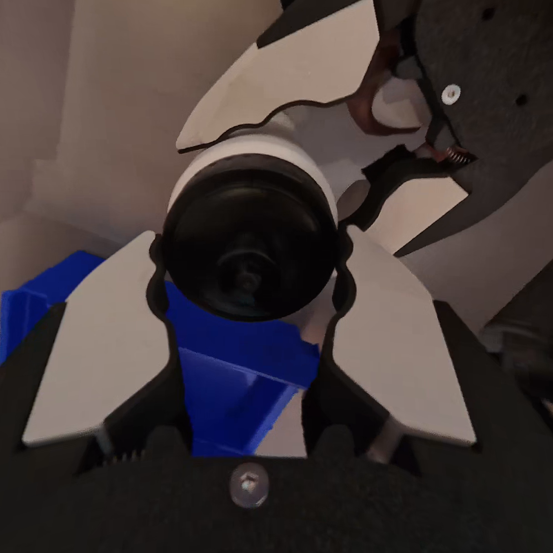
Using depth, how far is the lid at (250,237) from the spot at pixel (5,95) in centimetres?
31.0 cm.
Tell me the distance from the viewpoint to the spot at pixel (499,199). Give it in centimetres.
13.9 cm.
What's the distance from my viewpoint to the lid at (250,237) in centimetres?
10.9 cm.
